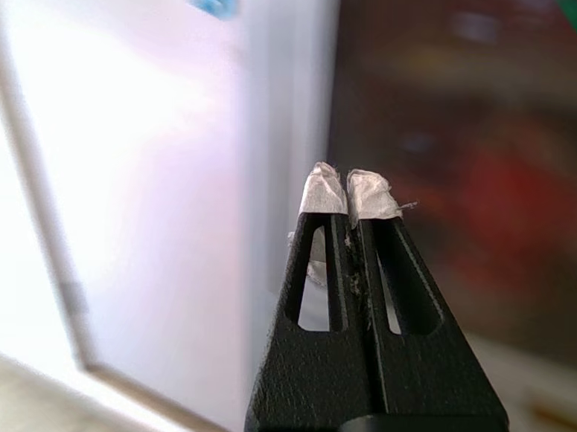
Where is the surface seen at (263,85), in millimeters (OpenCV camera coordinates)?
(-33, -167, 611)

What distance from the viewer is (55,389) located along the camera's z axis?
1457mm

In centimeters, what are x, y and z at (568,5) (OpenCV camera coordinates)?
(23.1, -17.4, 38.1)

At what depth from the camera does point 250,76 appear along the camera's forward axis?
0.63m

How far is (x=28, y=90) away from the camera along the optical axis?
2.814 feet

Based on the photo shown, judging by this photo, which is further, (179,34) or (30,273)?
(30,273)

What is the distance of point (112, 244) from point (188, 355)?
0.31 meters

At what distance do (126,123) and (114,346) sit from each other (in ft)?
2.23

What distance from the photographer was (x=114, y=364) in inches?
50.90

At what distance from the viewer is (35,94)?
85.7 cm

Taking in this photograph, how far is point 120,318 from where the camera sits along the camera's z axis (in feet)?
3.77

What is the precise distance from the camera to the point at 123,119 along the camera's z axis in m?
0.80

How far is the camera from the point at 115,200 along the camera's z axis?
0.92 m

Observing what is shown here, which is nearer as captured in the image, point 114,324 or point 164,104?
point 164,104

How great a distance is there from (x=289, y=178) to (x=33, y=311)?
3.113 ft

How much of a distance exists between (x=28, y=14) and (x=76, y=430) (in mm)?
1150

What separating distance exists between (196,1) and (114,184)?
40.4cm

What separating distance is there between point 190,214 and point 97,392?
0.80 metres

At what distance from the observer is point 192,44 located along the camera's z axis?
66.4 centimetres

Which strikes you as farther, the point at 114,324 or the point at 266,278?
the point at 114,324

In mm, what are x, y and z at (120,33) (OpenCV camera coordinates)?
(-250, -271, 708)
